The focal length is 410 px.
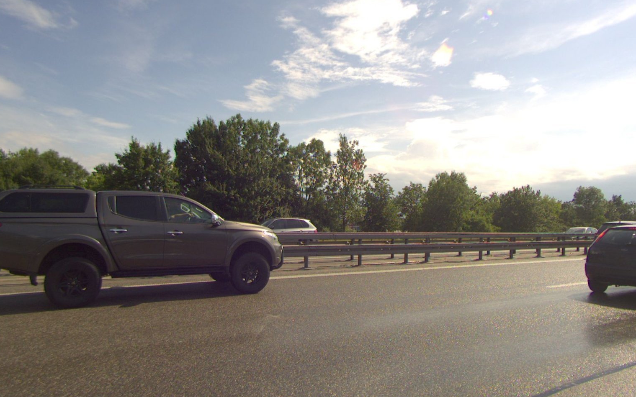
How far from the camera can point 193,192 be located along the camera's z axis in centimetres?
3584

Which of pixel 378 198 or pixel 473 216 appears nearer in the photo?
pixel 473 216

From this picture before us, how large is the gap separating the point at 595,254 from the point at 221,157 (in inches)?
1270

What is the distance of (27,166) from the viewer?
1949 inches

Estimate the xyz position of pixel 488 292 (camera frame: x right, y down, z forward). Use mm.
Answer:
(3398, 1803, 8231)

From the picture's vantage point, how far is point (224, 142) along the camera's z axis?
128ft

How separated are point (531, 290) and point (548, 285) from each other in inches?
29.7

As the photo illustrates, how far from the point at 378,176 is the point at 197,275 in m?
53.1

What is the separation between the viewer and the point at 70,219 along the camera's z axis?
6.37m

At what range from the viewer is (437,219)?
52796 mm

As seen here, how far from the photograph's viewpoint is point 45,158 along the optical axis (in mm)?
51144

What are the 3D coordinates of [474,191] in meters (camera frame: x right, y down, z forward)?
(26.00, -1.09, 69.34)

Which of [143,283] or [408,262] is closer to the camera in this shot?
[143,283]

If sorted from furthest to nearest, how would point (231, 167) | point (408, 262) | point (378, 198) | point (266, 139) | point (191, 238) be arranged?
point (378, 198) → point (266, 139) → point (231, 167) → point (408, 262) → point (191, 238)

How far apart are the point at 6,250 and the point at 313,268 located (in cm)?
739

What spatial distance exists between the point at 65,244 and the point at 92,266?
0.52 metres

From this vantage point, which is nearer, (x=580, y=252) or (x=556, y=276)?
(x=580, y=252)

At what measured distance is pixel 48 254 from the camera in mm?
6405

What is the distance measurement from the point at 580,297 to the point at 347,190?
3786 cm

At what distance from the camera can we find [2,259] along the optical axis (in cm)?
601

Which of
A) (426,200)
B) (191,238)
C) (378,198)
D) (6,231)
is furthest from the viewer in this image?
(378,198)

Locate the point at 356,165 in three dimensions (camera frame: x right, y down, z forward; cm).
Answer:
(420, -341, 4545)

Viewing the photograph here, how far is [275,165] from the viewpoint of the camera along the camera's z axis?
136 ft
